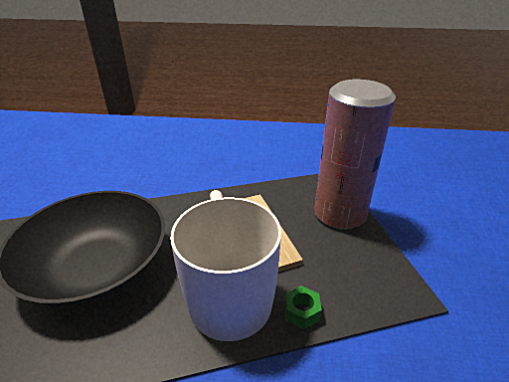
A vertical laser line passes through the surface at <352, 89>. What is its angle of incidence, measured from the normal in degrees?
0
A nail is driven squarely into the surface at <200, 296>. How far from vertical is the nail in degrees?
88
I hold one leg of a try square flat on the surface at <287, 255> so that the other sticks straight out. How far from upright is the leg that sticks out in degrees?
0
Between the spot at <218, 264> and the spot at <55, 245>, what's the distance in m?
0.15
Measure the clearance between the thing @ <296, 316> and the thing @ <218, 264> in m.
0.01
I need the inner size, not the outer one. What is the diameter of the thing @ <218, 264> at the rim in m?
0.07
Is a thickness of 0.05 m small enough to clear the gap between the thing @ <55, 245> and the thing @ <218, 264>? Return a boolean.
false
